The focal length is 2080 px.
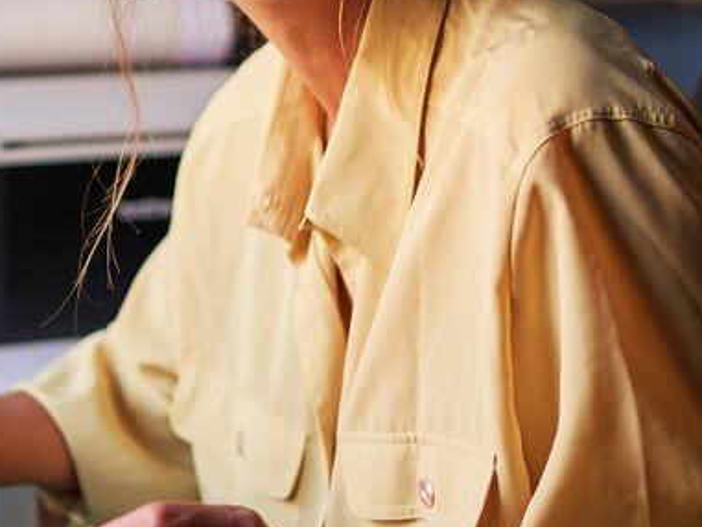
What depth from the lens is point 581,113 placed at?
1.03 metres

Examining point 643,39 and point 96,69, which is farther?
point 643,39

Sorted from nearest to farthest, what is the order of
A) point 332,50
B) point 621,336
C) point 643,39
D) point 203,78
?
1. point 621,336
2. point 332,50
3. point 203,78
4. point 643,39

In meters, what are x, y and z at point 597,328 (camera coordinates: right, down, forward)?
(0.12, 0.03, 0.99)

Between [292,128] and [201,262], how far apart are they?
168 millimetres

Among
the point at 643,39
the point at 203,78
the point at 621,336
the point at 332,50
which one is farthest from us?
the point at 643,39

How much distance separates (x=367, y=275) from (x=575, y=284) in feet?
0.66

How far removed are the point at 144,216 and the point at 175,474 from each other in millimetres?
502

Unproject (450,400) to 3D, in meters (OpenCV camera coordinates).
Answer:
(0.05, 0.07, 1.08)

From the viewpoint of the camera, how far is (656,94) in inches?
41.6

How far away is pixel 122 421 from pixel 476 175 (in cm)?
43

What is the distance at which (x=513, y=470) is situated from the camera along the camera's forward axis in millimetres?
1047

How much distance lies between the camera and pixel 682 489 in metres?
0.98

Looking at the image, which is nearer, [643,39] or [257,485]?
[257,485]

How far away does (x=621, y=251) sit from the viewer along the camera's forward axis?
3.29ft

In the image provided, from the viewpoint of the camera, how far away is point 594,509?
979 millimetres

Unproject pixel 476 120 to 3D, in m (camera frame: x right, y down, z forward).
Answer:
(0.06, -0.07, 1.07)

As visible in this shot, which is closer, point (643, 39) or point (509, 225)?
point (509, 225)

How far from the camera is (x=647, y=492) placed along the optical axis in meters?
0.98

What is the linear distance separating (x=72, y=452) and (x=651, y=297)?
0.51m

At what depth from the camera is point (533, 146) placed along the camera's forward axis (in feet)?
3.37

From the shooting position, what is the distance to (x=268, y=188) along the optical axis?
127cm

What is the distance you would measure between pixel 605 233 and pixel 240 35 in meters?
0.78
